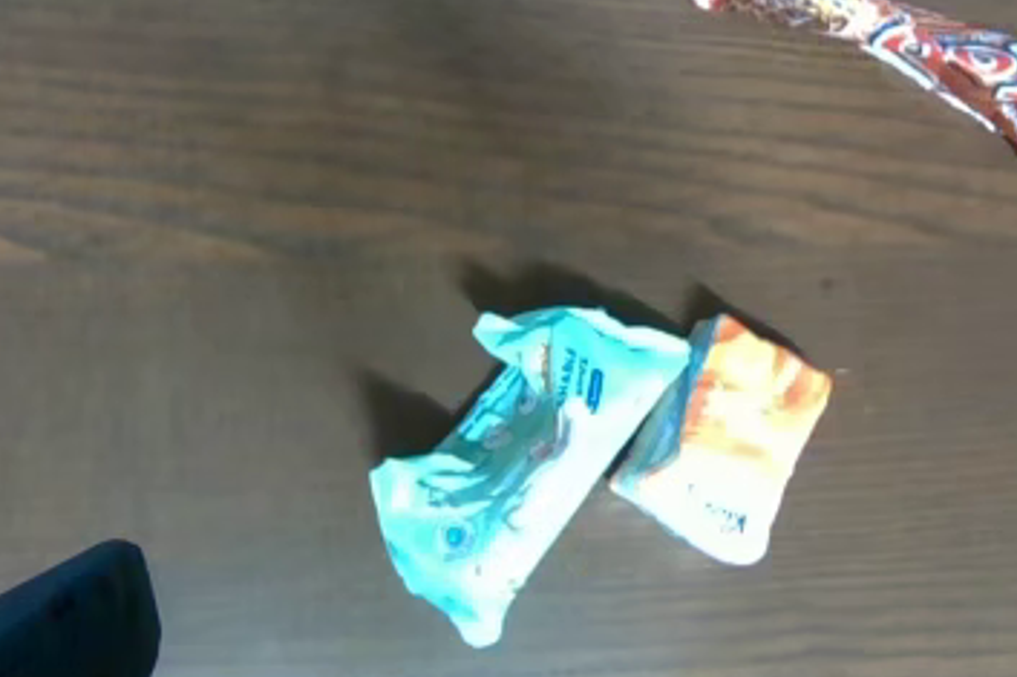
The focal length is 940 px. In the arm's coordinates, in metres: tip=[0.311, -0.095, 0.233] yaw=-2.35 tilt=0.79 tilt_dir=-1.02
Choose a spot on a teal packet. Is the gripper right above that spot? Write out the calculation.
Teal packet: pixel (476, 499)
Going straight down, the gripper lands at: (434, 568)
Gap right in the picture: about 0.012 m
Gap up in the picture: about 0.020 m
Picture right, in the arm's axes = (cos(yaw), sin(yaw)) = (cos(-2.35), sin(-2.35)) = (-0.703, -0.711)
Picture up, in the arm's axes = (-sin(yaw), cos(yaw)) = (0.711, -0.703)
Move = gap right * picture right + gap up * picture up = 0.012 * (-0.703, -0.711) + 0.020 * (0.711, -0.703) = (0.006, -0.023) m
Goal = tip + move = (0.311, -0.095) + (0.006, -0.023) = (0.317, -0.118) m
Length of the move = sqrt(0.006^2 + (-0.023)^2) = 0.024 m
Lined up (within 0.02 m)? 0.024 >= 0.02, so no
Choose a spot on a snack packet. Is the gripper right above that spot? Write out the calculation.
Snack packet: pixel (718, 442)
Going straight down, the gripper lands at: (434, 568)
Gap right in the picture: about 0.094 m
Gap up in the picture: about 0.042 m
Picture right, in the arm's axes = (cos(yaw), sin(yaw)) = (cos(-2.35), sin(-2.35)) = (-0.703, -0.711)
Picture up, in the arm's axes = (-sin(yaw), cos(yaw)) = (0.711, -0.703)
Move = gap right * picture right + gap up * picture up = 0.094 * (-0.703, -0.711) + 0.042 * (0.711, -0.703) = (-0.036, -0.096) m
Goal = tip + move = (0.311, -0.095) + (-0.036, -0.096) = (0.275, -0.191) m
Length of the move = sqrt((-0.036)^2 + (-0.096)^2) = 0.103 m
Lined up (within 0.02 m)? 0.103 >= 0.02, so no
